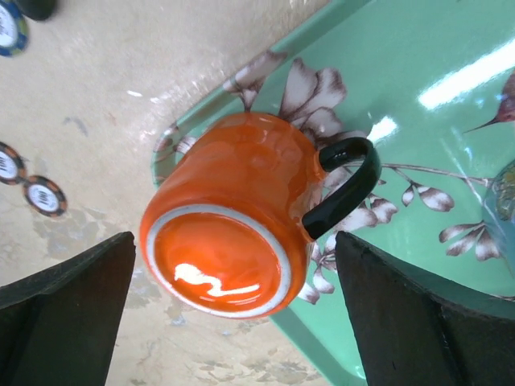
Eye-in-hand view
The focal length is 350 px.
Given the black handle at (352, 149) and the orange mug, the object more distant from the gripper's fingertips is the black handle.
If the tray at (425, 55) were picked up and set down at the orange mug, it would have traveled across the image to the left.
